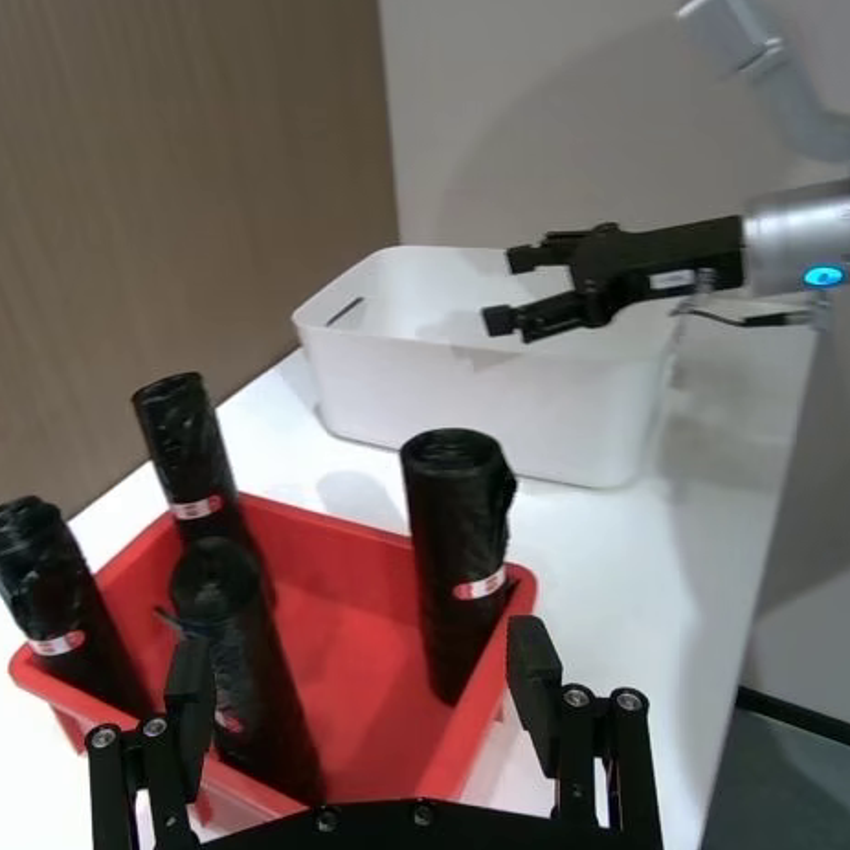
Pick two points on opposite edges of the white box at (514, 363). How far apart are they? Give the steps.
Real size ≈ 29.1 cm
Opposite edges: (292, 316), (660, 394)
Apparent size = √((660 − 292)² + (394 − 316)²) = 376 px
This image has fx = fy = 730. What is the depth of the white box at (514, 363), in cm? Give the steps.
Distance from the camera = focal length × real size / apparent size = 730 × 29.1 / 376 = 56.5 cm
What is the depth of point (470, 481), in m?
0.32
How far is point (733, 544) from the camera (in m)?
0.48
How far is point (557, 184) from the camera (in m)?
0.83
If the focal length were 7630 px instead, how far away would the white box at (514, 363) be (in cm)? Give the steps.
Distance from the camera = focal length × real size / apparent size = 7630 × 29.1 / 376 = 590.5 cm
